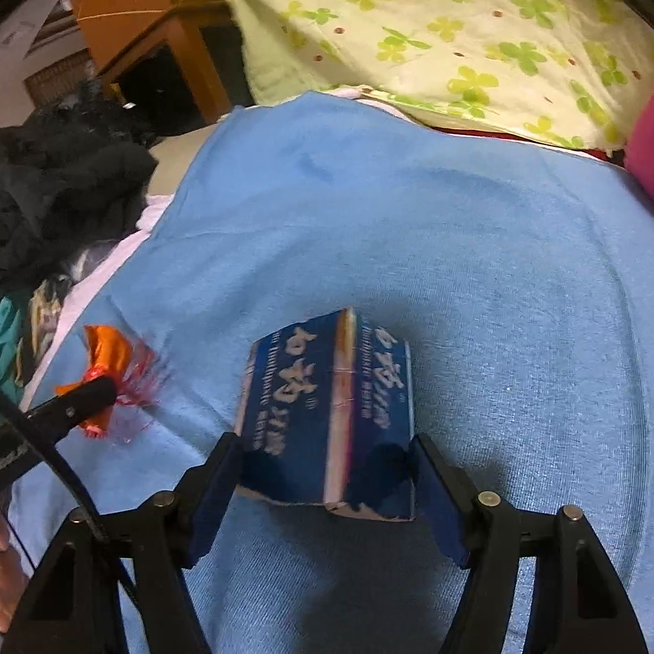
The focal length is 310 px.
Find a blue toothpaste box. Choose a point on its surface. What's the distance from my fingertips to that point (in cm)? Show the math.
Where the fingertips would meet: pixel (324, 437), depth ≈ 12.9 cm
Blue toothpaste box: pixel (324, 418), depth ≈ 10.9 cm
Ahead = object depth - fingertip depth = 10.9 - 12.9 = -2.0 cm
Right of the fingertips ≈ 0.0 cm
Down from the fingertips ≈ -1.3 cm
Total distance = √(ahead² + right² + down²) = √((-2.0)² + 0.0² + (-1.3)²) = 2.4 cm
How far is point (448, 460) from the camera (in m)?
0.120
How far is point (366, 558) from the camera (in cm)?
10.8
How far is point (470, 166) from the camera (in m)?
0.263
